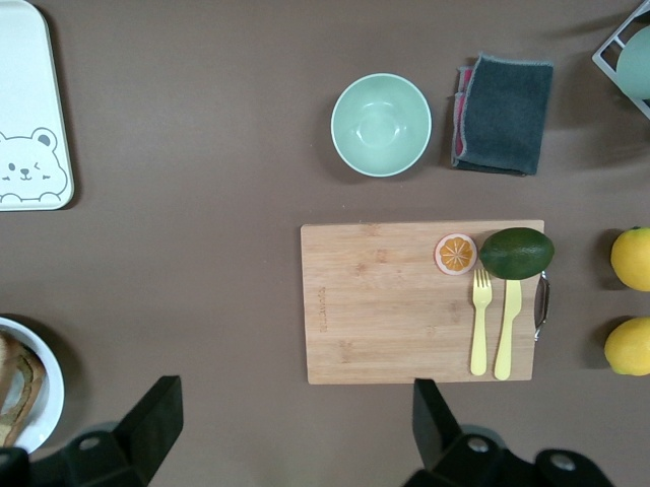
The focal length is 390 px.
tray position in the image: (x=30, y=102)
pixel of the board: (x=386, y=303)
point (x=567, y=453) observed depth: 98 mm
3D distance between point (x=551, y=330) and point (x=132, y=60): 699 mm
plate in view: true
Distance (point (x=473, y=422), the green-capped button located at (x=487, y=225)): not found
